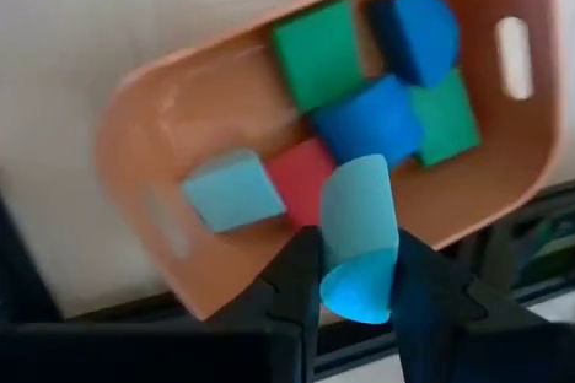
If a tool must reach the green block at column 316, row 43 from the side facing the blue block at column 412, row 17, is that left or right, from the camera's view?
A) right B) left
A
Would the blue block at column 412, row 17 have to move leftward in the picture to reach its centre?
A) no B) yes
B
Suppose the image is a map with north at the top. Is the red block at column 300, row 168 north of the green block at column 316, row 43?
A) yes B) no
B
